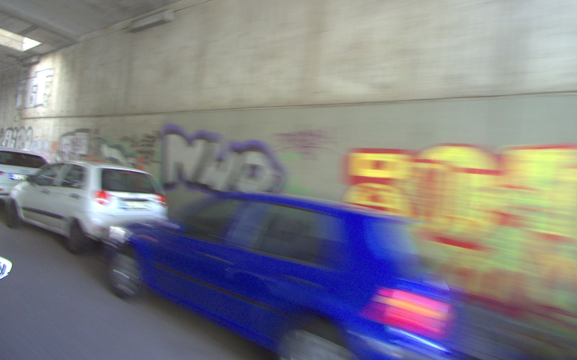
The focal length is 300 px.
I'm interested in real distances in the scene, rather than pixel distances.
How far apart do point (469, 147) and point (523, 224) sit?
1.02 metres

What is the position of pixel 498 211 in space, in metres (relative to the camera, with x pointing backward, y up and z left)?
(-3.45, -0.26, -2.43)

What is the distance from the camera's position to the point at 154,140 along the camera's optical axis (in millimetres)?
7128

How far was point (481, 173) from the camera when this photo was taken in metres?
3.57

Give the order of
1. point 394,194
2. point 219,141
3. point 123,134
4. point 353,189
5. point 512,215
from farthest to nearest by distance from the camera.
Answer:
point 123,134
point 219,141
point 353,189
point 394,194
point 512,215

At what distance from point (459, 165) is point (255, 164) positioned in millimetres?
3216

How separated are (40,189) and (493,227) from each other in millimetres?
7228

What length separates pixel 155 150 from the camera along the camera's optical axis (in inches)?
278

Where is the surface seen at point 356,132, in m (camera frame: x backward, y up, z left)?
(-4.40, 0.79, -0.99)

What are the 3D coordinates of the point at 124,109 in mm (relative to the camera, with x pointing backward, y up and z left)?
(-7903, 2028, 4415)

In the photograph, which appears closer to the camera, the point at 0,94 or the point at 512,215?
the point at 512,215

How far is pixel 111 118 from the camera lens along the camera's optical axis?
822 centimetres

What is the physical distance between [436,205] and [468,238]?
52cm

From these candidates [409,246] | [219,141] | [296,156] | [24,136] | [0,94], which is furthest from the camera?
[0,94]

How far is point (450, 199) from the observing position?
3.71 meters

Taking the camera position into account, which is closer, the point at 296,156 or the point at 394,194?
the point at 394,194

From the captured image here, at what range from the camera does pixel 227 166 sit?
227 inches

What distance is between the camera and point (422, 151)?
3933mm

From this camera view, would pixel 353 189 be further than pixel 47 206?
No

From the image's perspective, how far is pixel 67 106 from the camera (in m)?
9.71

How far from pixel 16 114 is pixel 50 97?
135 inches

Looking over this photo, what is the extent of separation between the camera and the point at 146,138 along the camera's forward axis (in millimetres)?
7287

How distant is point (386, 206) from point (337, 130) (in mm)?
1331
